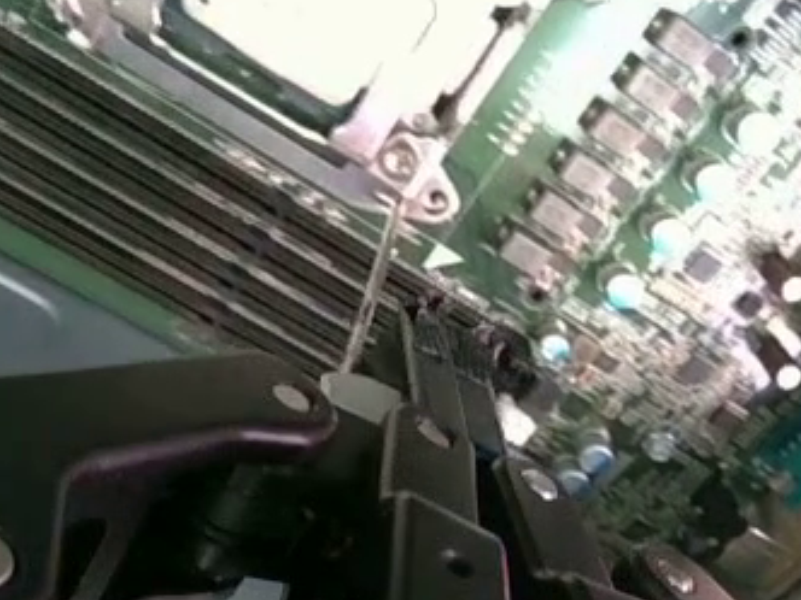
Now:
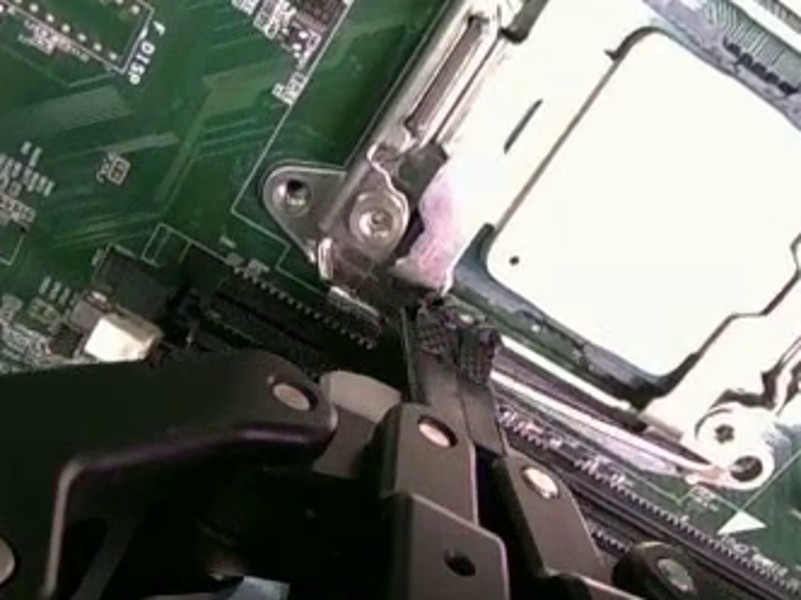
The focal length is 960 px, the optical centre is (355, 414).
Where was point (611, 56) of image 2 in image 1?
out of view
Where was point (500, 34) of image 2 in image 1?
out of view
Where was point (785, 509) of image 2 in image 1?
[476, 243]
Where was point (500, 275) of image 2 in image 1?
[196, 14]
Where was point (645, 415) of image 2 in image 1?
[335, 145]
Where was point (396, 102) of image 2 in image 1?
out of view
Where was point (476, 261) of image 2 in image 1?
[175, 1]
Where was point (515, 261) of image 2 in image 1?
[204, 0]
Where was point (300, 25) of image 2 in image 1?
out of view
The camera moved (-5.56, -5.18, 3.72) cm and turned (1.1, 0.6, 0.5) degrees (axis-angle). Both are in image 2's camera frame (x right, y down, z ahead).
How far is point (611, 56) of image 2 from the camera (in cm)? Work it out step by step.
In image 1: out of view, so can't triangulate
Depth ≈ 13.2 cm
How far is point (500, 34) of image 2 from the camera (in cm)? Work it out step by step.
In image 1: out of view, so can't triangulate
Depth ≈ 13.1 cm
